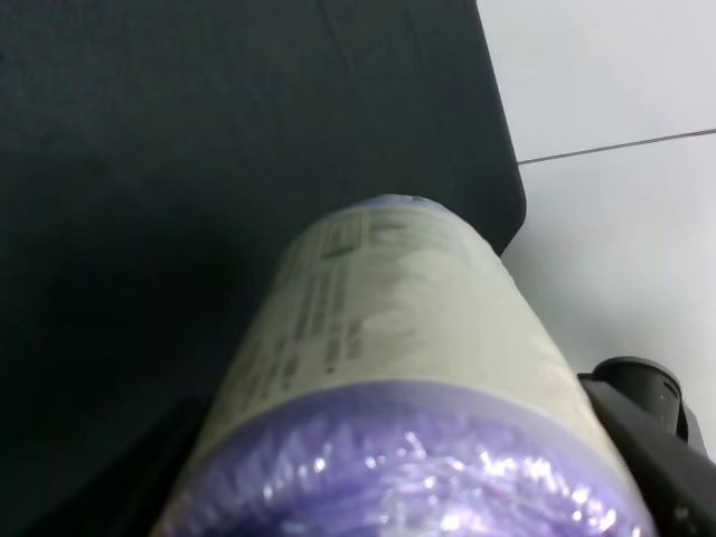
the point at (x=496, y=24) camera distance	62 cm
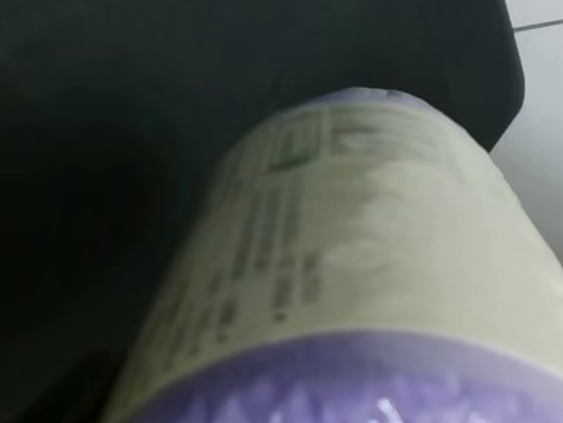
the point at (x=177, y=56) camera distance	41 cm
